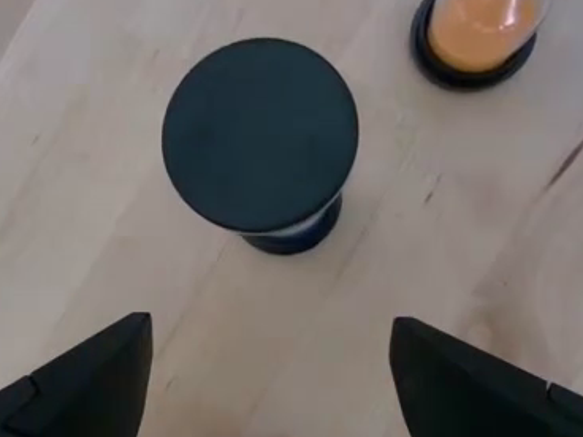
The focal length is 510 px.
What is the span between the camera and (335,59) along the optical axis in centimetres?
22.6

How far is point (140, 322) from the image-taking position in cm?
9.6

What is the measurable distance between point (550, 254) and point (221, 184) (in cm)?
15.2

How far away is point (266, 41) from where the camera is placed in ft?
0.41

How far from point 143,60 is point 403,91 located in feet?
0.37

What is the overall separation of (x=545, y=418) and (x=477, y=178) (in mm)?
163

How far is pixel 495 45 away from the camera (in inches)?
8.10

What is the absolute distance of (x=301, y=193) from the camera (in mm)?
119

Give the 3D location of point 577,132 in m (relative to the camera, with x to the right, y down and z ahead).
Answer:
(0.111, -0.034, 0.220)

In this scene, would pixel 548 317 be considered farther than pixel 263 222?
Yes

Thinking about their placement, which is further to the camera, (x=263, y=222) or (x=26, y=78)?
(x=26, y=78)

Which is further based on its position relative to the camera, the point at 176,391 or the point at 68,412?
the point at 176,391

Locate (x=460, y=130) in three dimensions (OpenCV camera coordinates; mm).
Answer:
(67, -35, 221)

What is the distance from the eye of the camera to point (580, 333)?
0.21m

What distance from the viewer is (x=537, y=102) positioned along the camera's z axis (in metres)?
0.22

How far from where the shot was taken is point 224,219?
119mm

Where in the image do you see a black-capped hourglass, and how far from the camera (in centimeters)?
(260, 140), 12.1 centimeters

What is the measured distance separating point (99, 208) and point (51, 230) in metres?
0.03
